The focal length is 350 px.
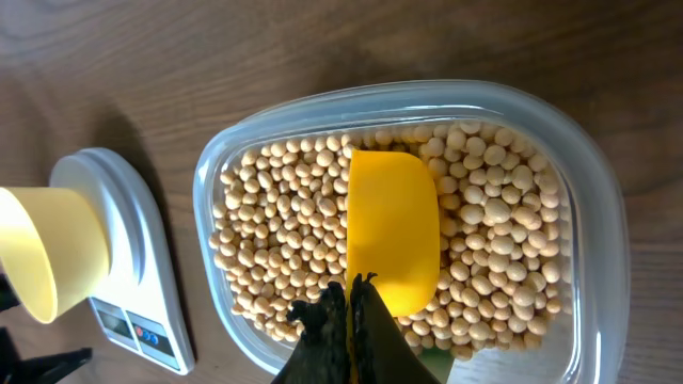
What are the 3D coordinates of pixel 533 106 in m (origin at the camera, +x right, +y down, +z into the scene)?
(0.051, -0.022, 0.090)

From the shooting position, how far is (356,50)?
0.610 ft

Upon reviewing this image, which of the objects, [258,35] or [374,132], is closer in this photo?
[374,132]

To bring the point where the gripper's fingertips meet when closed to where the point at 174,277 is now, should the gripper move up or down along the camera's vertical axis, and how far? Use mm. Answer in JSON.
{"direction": "down", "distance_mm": 48}

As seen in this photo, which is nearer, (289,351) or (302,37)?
(289,351)

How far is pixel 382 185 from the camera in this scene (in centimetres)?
11.6

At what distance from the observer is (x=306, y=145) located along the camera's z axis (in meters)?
0.14

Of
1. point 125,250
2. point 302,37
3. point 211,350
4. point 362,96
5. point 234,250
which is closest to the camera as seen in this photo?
point 362,96

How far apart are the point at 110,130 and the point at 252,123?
0.27 meters

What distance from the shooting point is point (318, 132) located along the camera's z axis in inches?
5.26

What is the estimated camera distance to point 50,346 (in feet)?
1.86

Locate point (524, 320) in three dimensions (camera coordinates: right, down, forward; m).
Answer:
(0.067, 0.047, 0.124)

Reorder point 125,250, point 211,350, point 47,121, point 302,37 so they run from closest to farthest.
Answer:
point 302,37
point 125,250
point 211,350
point 47,121

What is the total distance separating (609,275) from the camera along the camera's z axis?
0.09 m

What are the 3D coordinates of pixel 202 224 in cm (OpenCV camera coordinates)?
(-6.5, 1.6, 16.4)

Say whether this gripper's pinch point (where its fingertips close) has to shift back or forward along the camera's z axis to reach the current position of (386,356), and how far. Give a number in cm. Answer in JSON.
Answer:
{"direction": "back", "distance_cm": 3.3}

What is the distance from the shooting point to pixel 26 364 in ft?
1.28

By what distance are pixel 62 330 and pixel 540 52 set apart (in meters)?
0.69

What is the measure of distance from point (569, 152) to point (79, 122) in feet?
1.42

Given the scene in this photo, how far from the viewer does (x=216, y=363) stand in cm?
32.2

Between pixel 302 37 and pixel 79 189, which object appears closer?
pixel 302 37

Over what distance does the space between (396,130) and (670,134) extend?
104 mm

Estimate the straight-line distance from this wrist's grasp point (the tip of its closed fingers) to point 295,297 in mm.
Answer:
67

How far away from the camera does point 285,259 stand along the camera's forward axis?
0.517 feet

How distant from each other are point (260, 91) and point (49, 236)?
195mm

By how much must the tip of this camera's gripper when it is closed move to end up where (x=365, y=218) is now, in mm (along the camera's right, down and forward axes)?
(9, -26, 18)

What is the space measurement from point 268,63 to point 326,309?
17.8cm
